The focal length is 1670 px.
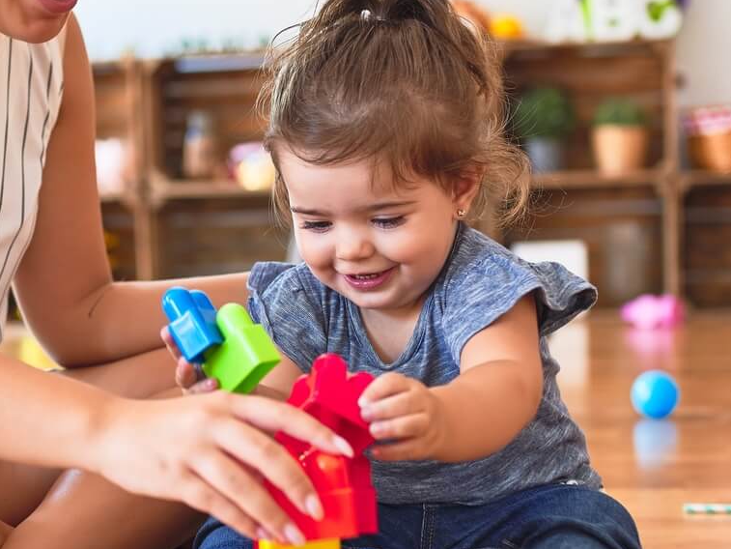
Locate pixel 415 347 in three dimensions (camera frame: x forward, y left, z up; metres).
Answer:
(1.29, -0.04, -0.06)

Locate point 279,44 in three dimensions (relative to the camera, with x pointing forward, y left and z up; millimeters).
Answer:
(1547, 80, 213)

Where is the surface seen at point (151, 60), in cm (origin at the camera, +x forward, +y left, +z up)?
(485, 63, 63)

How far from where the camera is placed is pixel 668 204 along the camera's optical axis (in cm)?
482

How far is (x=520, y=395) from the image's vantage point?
1.15m

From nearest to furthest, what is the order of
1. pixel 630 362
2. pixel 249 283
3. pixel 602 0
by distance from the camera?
pixel 249 283 → pixel 630 362 → pixel 602 0

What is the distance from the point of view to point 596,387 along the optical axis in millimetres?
2961

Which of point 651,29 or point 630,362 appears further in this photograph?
point 651,29

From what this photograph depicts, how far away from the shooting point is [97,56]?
16.9 feet

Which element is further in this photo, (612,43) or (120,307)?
(612,43)

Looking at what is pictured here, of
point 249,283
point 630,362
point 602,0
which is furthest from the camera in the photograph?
point 602,0

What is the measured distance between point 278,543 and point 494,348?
0.97 ft

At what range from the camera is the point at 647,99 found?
502 cm

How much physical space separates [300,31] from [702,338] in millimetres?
2760

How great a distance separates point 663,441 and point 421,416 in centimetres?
138

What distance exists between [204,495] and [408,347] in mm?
420

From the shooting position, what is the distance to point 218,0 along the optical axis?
515cm

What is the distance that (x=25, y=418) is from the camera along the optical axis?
96 cm

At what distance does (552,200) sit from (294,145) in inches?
142

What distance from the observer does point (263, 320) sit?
1340mm

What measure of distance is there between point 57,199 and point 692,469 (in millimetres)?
946

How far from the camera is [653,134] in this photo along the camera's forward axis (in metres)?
5.03

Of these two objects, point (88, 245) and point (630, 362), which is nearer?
point (88, 245)
